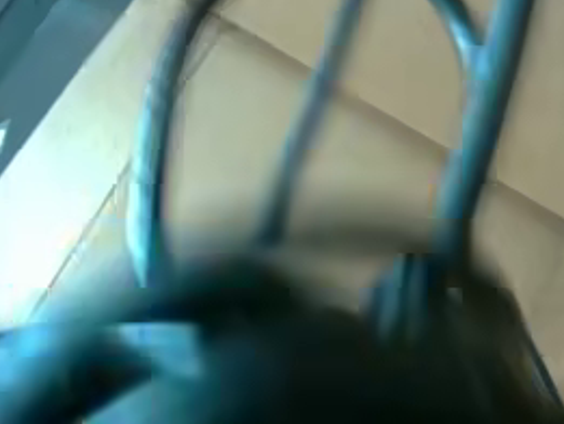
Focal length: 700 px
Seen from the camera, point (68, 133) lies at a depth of 42.6 inches.
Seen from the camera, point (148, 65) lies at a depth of 44.4 inches.
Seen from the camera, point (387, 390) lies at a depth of 3.4 inches.
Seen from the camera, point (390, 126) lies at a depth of 43.4 inches.
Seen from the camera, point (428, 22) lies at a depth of 32.6 inches.
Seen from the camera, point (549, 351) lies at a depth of 37.2 inches.
